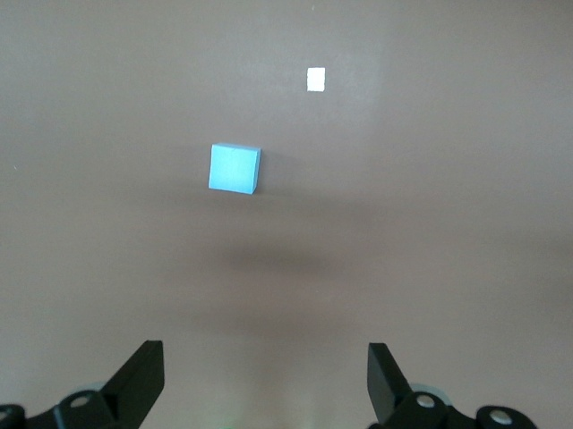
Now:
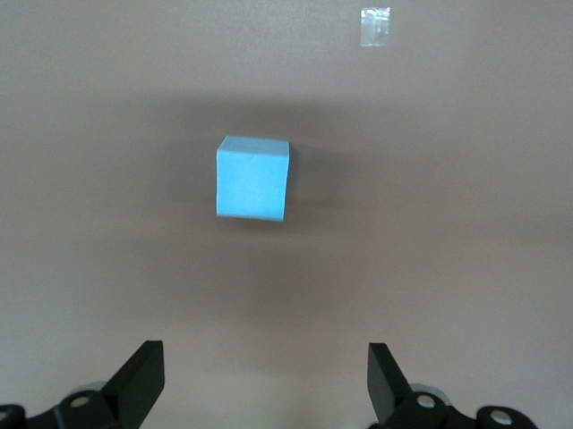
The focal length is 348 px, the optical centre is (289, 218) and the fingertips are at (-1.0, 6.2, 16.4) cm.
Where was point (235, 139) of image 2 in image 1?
[224, 143]
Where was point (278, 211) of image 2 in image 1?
[250, 187]
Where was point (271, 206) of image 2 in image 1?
[245, 183]
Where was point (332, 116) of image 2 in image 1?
[290, 133]
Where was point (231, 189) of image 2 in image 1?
[219, 171]
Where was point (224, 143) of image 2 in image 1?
[217, 143]
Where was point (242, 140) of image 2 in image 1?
[229, 144]
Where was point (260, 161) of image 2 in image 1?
[238, 153]
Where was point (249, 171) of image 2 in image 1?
[231, 159]
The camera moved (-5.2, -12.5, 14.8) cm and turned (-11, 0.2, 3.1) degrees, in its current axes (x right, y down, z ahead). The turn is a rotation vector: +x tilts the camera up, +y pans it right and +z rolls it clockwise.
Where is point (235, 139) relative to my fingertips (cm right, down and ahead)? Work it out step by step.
Match in image 1: (224, 143)
Lens distortion: small
Corrected for the turn = (224, 143) rotated by (11, -0.2, -3.1) degrees = (213, 73)
Parallax in y = 73 - 139 = -66 px
Pixels from centre = 73 - 218 = -145 px
Depth = (focal length · move down - pixels from centre · move ahead) / parallax = (348 · (-12.5) - (-145) · 14.8) / (-66) = (-4350 - (-2146)) / (-66) = -2204 / (-66) = 33.4 cm
Right of the camera = (x - centre x) · depth / focal length = (235 - 289) · 33.4 / 348 = -5.2 cm
Down from the camera = (y - centre y) · depth / focal length = (139 - 218) · 33.4 / 348 = -7.6 cm
From the fingertips = (right, down, depth) - fingertips = (-5.2, -7.6, 33.4) - (-1.0, 6.2, 16.4) = (-4.2, -13.8, 17.0) cm
Between the fingers? no
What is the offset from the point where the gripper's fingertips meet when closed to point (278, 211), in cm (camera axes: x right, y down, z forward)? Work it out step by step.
Match in image 1: (250, 187)
Lens distortion: small
Corrected for the turn = (250, 187) rotated by (11, -0.2, -3.1) degrees = (244, 120)
Parallax in y = 120 - 211 = -91 px
Pixels from centre = 120 - 218 = -98 px
Depth = (focal length · move down - pixels from centre · move ahead) / parallax = (348 · (-12.5) - (-98) · 14.8) / (-91) = (-4350 - (-1450.4)) / (-91) = -2899.6 / (-91) = 31.9 cm
Right of the camera = (x - centre x) · depth / focal length = (278 - 289) · 31.9 / 348 = -1.0 cm
Down from the camera = (y - centre y) · depth / focal length = (211 - 218) · 31.9 / 348 = -0.6 cm
From the fingertips = (right, down, depth) - fingertips = (-1.0, -0.6, 31.9) - (-1.0, 6.2, 16.4) = (0.0, -6.8, 15.5) cm
Between the fingers? no
